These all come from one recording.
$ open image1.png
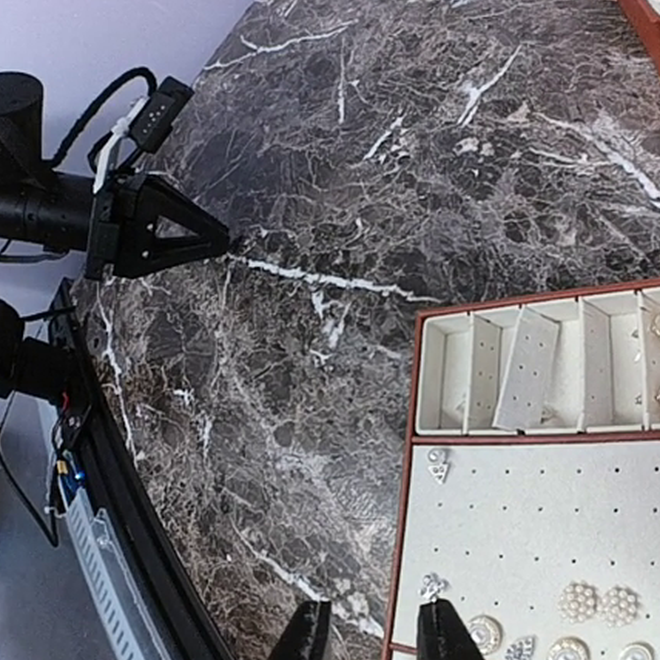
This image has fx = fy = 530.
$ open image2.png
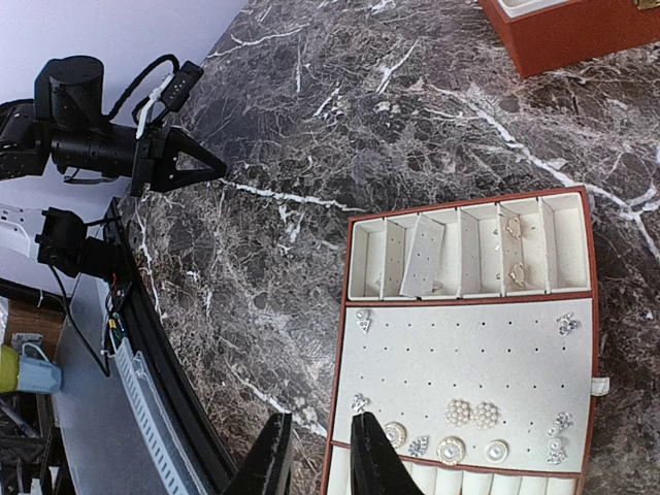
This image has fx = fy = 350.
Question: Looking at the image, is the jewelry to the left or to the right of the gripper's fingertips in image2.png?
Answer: Right.

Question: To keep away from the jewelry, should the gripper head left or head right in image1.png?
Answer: Left.

